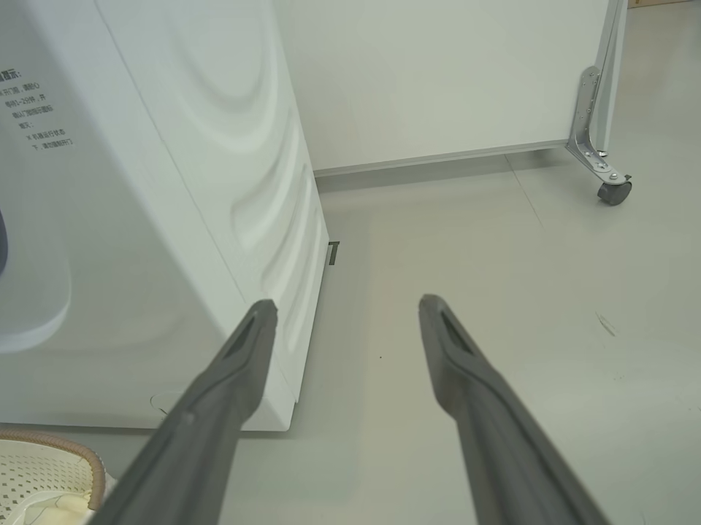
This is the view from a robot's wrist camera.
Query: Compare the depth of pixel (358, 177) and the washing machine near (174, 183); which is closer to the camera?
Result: The washing machine near (174, 183)
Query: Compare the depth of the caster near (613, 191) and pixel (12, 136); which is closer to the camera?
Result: Pixel (12, 136)
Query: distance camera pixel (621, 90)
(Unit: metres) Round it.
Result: 1.07 m
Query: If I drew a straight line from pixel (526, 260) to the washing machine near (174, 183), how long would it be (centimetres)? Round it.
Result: 59 cm
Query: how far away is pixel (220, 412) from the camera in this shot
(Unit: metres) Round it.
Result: 0.07 m
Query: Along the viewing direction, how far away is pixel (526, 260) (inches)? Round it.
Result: 25 in
